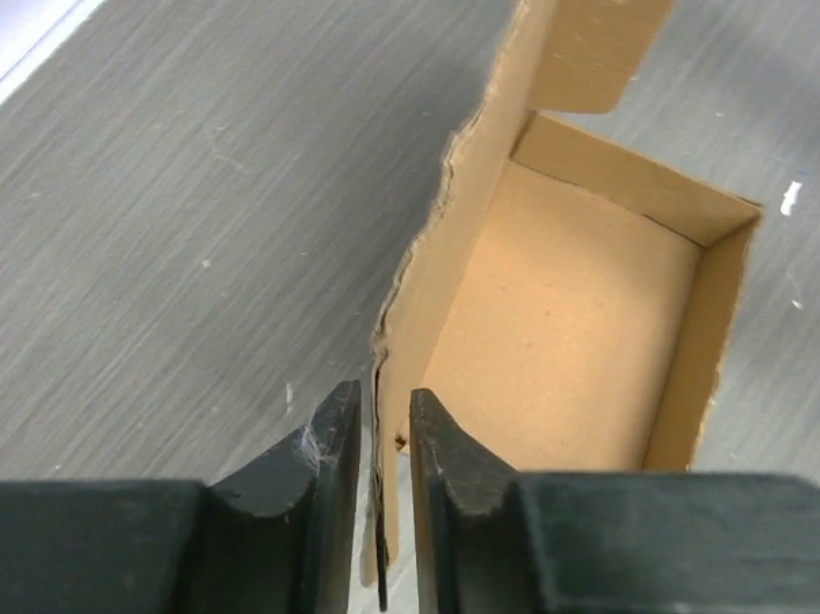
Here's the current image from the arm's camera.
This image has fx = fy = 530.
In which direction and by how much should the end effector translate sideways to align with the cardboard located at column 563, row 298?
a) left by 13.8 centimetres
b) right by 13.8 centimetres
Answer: b)
